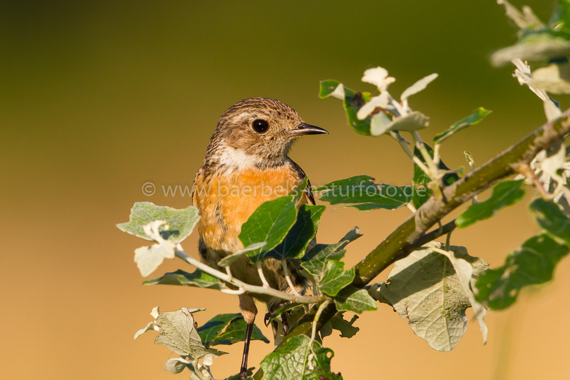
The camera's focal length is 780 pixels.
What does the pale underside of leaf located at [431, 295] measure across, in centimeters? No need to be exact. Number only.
3

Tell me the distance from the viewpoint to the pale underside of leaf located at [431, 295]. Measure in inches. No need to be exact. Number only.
11

